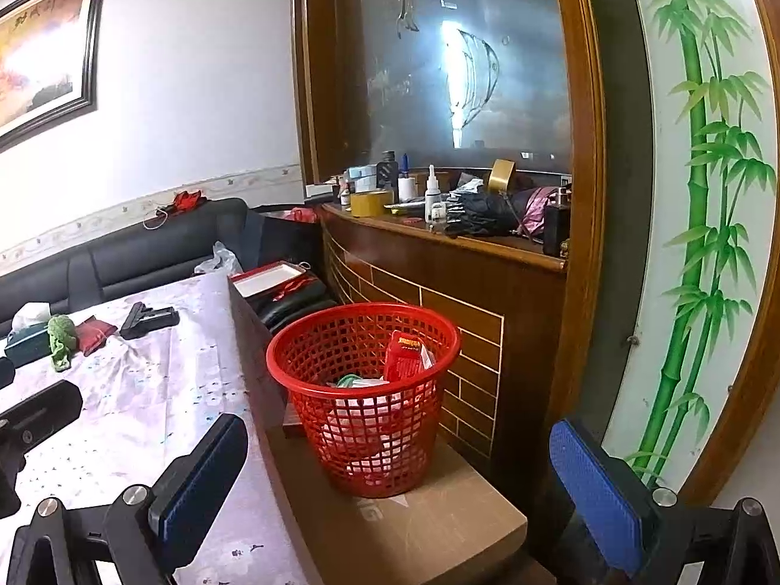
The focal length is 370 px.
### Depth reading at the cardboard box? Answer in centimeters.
about 33.5 cm

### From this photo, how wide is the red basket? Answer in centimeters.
about 17.7 cm

